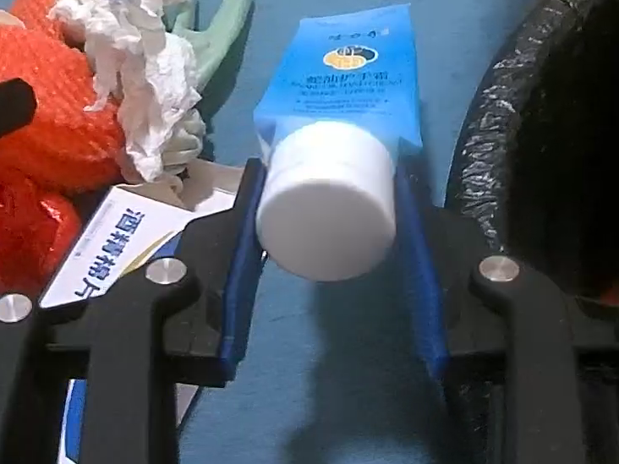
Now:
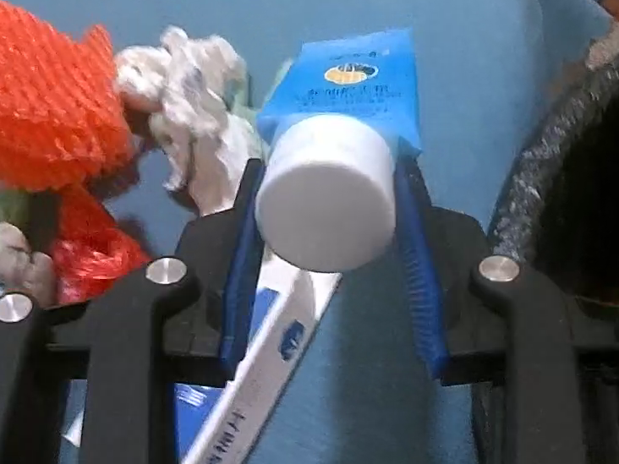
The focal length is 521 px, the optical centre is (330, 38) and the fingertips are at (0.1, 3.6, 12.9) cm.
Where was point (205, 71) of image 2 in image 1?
out of view
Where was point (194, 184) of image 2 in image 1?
[122, 109]
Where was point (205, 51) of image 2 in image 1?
out of view
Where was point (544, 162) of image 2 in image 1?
[518, 73]
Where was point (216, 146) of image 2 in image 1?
[142, 64]
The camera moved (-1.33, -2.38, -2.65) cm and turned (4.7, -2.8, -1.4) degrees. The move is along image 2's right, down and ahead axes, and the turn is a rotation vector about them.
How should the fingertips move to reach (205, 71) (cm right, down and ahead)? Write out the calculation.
Same point in image 1: out of view, so can't triangulate
Depth ≈ 25.7 cm
Right of the camera ≈ -6.3 cm
Down from the camera ≈ 1.7 cm
Offset = (right, down, depth) - fingertips = (-6.3, 1.7, 25.7) - (0.1, 3.6, 12.9) = (-6.4, -1.9, 12.8) cm
Would the fingertips close on that exact spot? no
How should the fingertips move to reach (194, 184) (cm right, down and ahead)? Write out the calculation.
Same point in image 1: (122, 109)
Lens distortion: too large to triangulate
Depth ≈ 22.7 cm
Right of the camera ≈ -6.3 cm
Down from the camera ≈ 6.7 cm
Offset = (right, down, depth) - fingertips = (-6.3, 6.7, 22.7) - (0.1, 3.6, 12.9) = (-6.4, 3.1, 9.8) cm
Would the fingertips close on that exact spot? no
